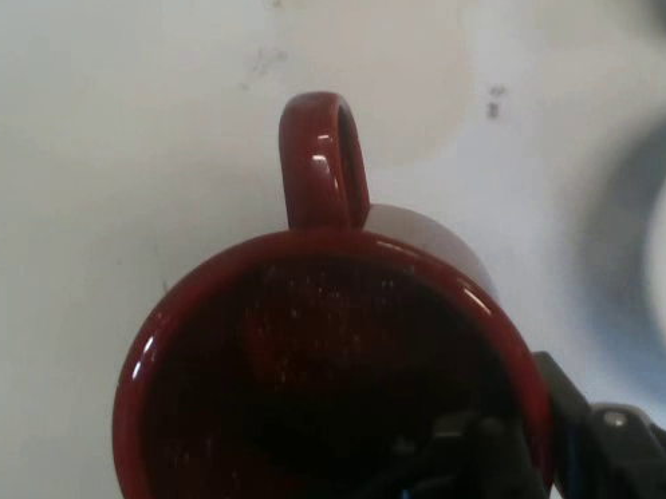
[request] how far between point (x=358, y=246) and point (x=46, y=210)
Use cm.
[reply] 30.7
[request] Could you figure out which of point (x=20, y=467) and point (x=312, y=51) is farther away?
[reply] point (x=20, y=467)
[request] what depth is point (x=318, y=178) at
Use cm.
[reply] 16.4
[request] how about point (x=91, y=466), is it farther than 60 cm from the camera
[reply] No.
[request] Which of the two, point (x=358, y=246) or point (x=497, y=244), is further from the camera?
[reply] point (x=497, y=244)
